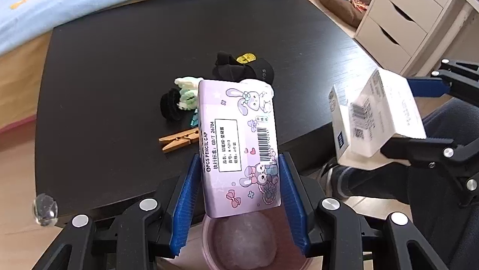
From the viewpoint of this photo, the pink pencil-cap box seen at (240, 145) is 11 centimetres away.
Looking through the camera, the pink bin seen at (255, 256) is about 47 centimetres away.
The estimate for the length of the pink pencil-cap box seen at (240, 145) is 6 centimetres.
